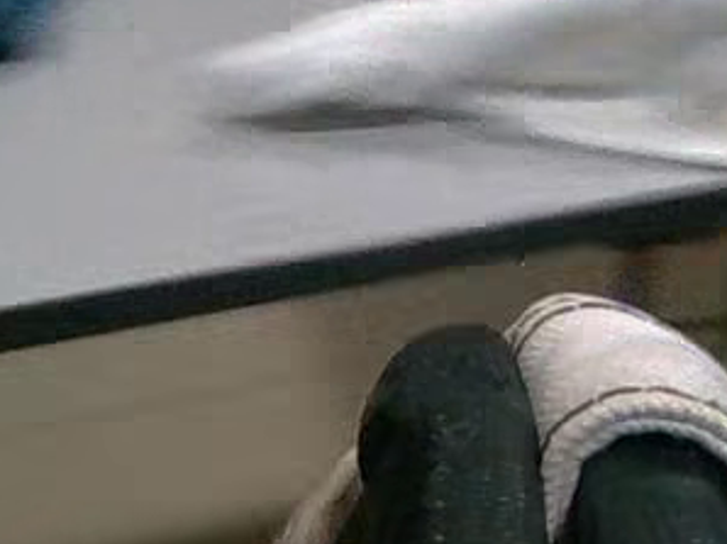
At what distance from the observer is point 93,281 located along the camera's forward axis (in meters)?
0.295

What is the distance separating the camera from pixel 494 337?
87 millimetres

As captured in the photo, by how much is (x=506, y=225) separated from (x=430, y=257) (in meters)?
0.027

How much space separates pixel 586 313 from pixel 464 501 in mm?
34

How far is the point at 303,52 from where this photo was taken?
1.196 feet

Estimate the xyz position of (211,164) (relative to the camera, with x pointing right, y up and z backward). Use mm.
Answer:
(-52, 37, -352)

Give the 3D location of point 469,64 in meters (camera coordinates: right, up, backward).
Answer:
(0.040, 0.076, -0.366)

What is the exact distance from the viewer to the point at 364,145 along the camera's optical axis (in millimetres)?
359

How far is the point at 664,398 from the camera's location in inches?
2.79

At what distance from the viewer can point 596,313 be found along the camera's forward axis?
9.1 centimetres

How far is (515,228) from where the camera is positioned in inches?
12.54

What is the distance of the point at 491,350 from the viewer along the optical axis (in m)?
0.083

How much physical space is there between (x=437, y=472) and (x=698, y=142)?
0.308m

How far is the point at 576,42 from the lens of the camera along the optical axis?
1.203 ft

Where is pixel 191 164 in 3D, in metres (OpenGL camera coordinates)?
(-0.058, 0.037, -0.352)

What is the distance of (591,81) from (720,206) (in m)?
0.072
